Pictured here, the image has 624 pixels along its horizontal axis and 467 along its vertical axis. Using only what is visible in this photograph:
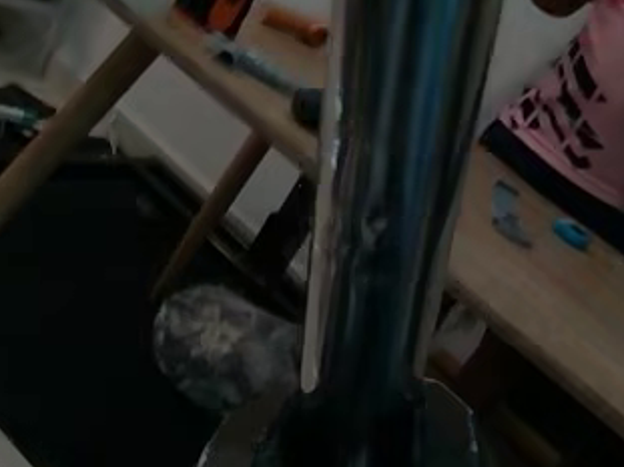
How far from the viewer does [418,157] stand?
7.7 cm

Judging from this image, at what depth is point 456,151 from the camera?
7.9 cm

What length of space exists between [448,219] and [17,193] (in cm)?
113.6

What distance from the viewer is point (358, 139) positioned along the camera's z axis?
0.077m

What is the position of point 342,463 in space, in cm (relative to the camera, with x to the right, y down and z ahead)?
(0.3, 2.6, 8.9)

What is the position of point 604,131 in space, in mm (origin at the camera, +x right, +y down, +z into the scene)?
(451, -158, 1222)

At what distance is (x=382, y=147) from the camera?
0.076m

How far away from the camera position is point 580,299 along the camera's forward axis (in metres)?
0.900

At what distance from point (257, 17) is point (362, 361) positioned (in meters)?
1.204

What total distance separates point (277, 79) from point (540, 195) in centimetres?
53.4

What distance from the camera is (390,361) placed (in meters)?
0.087

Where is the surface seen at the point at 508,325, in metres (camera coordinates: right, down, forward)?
(0.180, 0.084, 0.725)

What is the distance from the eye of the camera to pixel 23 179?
3.737 feet

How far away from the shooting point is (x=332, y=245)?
8.3cm

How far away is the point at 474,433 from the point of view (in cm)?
9.0

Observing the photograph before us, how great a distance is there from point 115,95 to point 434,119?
1.079 metres
